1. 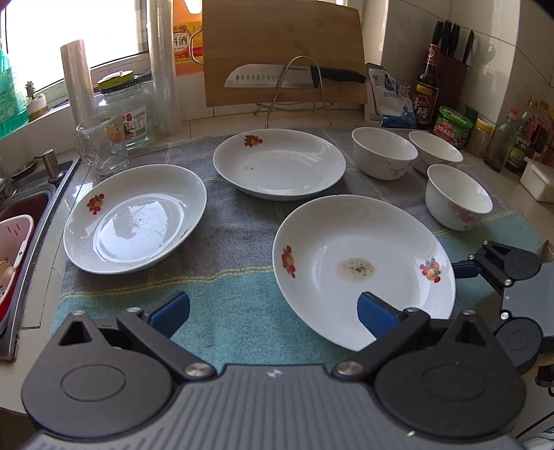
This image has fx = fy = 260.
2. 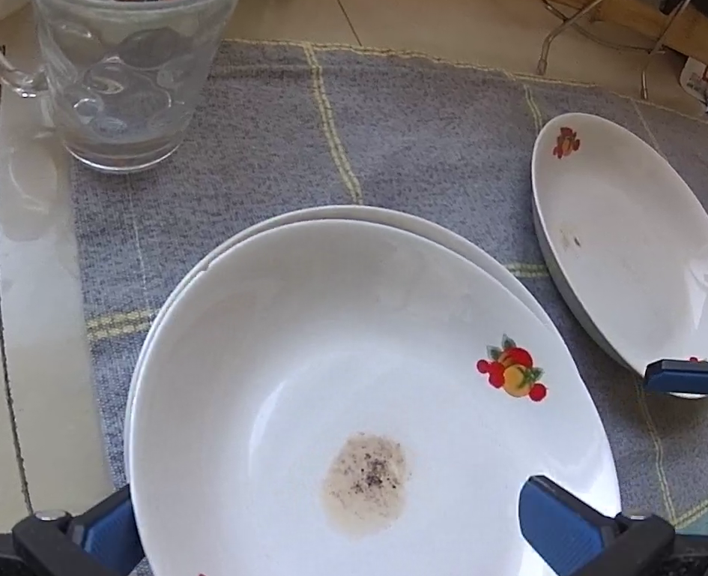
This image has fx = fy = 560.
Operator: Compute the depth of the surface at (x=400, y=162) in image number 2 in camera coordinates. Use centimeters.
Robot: About 27.7 cm
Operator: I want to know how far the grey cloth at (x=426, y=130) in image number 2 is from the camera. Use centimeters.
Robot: About 30.2 cm
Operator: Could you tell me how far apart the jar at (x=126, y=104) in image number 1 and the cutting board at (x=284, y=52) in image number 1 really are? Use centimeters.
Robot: About 31.6 cm
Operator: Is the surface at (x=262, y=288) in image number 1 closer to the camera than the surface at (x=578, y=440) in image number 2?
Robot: No
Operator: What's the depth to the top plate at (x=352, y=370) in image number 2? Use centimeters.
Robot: About 18.7 cm
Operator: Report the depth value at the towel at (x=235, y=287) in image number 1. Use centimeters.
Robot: About 22.7 cm
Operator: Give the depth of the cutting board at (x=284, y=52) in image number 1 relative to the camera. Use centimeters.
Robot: About 42.2 cm
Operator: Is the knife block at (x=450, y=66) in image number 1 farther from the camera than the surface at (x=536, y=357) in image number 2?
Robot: Yes
